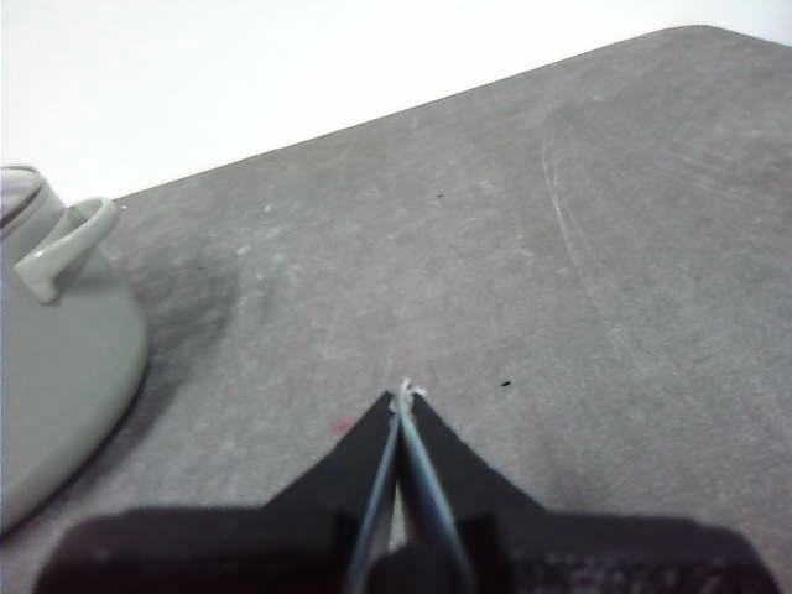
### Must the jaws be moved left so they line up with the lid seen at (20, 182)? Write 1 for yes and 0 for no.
1

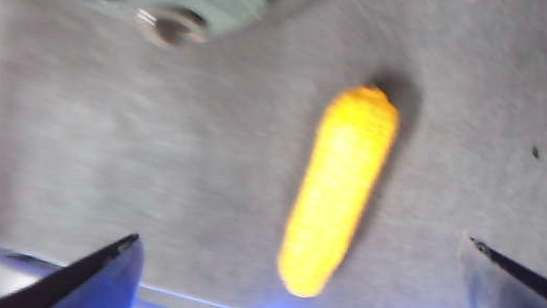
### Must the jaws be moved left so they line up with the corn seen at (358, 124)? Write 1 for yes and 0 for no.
0

